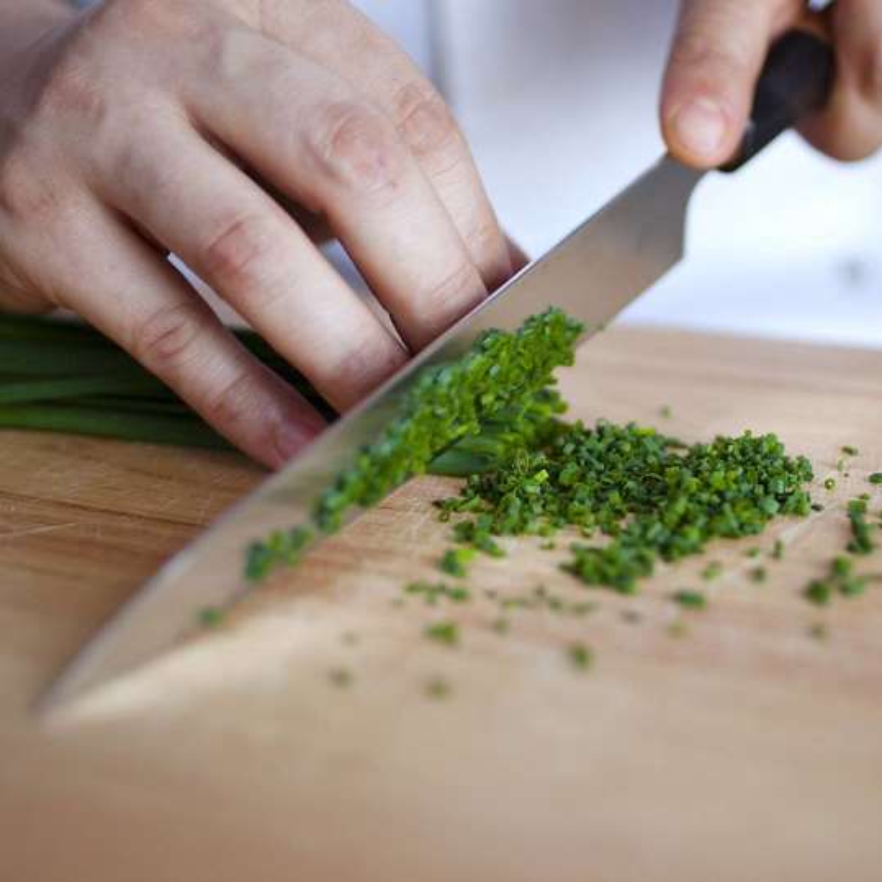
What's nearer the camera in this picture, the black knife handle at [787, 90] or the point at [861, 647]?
The point at [861, 647]
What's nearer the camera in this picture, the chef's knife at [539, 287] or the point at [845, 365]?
The chef's knife at [539, 287]
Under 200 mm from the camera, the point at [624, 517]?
No
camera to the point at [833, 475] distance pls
Approx. 37.7 cm
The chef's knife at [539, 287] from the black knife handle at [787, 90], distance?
Approx. 9.9 cm
